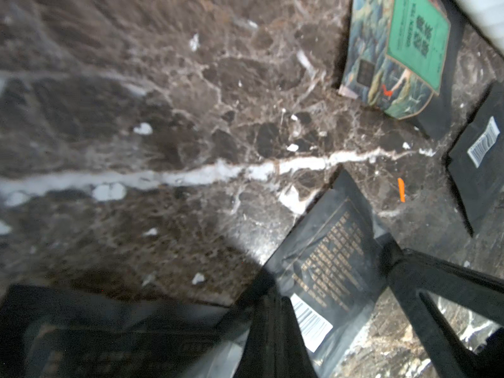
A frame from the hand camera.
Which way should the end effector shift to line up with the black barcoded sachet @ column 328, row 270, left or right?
Hmm, right.

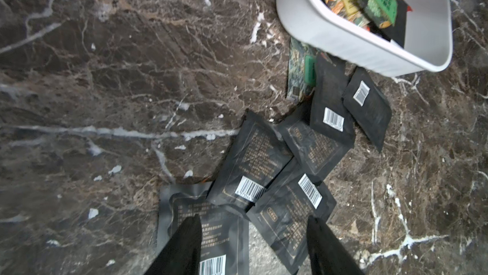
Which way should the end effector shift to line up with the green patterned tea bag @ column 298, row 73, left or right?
Hmm, right.

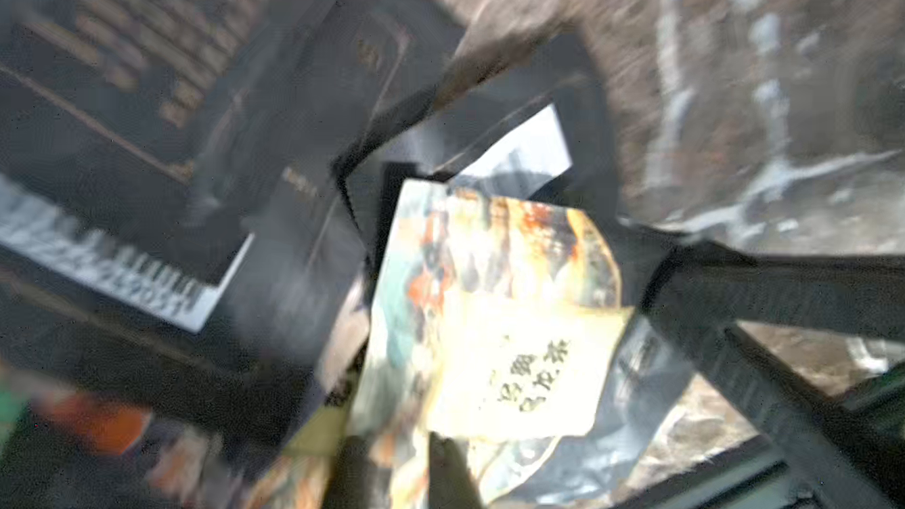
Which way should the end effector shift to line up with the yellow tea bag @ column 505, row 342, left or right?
Hmm, right.

